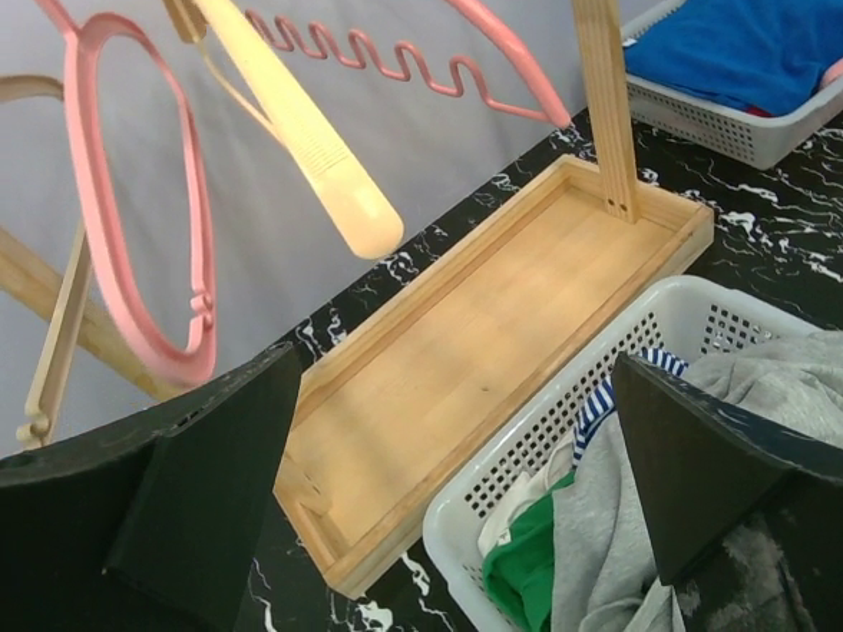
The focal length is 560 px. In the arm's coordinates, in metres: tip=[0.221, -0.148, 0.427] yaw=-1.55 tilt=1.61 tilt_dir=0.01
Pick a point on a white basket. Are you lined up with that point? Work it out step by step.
White basket: at (686, 316)
Spot straight below the gripper: (589, 609)
Gap right in the picture ≈ 0.121 m
Gap up in the picture ≈ 0.263 m
Picture right, in the arm's axes = (cos(yaw), sin(yaw)) = (cos(-1.55), sin(-1.55)) = (0.021, -1.000)
Picture up, in the arm's axes = (-sin(yaw), cos(yaw)) = (1.000, 0.021)
Move = gap right × picture right + gap up × picture up = 0.121 × (0.021, -1.000) + 0.263 × (1.000, 0.021) = (0.266, -0.115) m
Target = tip + move = (0.221, -0.148) + (0.266, -0.115) = (0.487, -0.263) m
Distance to move = √(0.266² + (-0.115)²) = 0.290 m
Lined up (within 0.02 m)? 0.290 ≥ 0.02, so no
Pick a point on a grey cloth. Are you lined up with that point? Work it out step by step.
Grey cloth: at (833, 384)
Spot straight below the gripper: (589, 609)
Gap right in the picture ≈ 0.160 m
Gap up in the picture ≈ 0.089 m
Picture right, in the arm's axes = (cos(yaw), sin(yaw)) = (cos(-1.55), sin(-1.55)) = (0.021, -1.000)
Picture up, in the arm's axes = (-sin(yaw), cos(yaw)) = (1.000, 0.021)
Move = gap right × picture right + gap up × picture up = 0.160 × (0.021, -1.000) + 0.089 × (1.000, 0.021) = (0.092, -0.158) m
Target = tip + move = (0.221, -0.148) + (0.092, -0.158) = (0.313, -0.306) m
Distance to move = √(0.092² + (-0.158)²) = 0.183 m
Lined up (within 0.02 m)? 0.183 ≥ 0.02, so no
